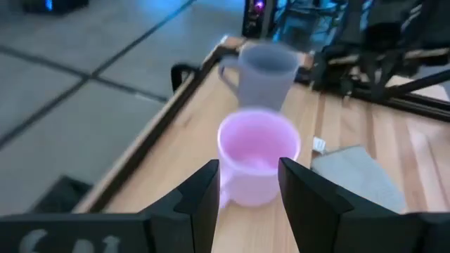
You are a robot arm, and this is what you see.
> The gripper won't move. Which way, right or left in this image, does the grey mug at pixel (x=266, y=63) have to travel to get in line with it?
Left
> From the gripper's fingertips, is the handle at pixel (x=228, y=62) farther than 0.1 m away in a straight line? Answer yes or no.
Yes
